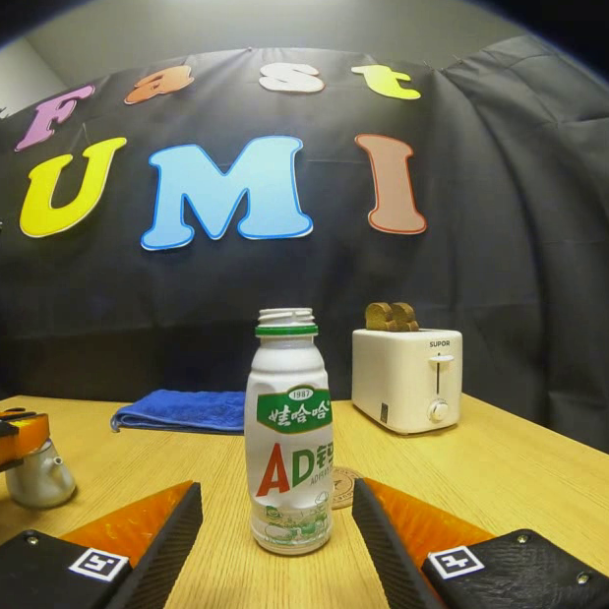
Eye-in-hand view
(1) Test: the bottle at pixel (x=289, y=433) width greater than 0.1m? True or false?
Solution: false
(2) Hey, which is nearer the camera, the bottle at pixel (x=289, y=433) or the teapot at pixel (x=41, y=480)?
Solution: the bottle
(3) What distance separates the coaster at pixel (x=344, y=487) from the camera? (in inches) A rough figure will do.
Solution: roughly 12in
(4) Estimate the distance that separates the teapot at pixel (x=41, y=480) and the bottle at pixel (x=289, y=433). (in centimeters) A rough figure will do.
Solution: roughly 26cm
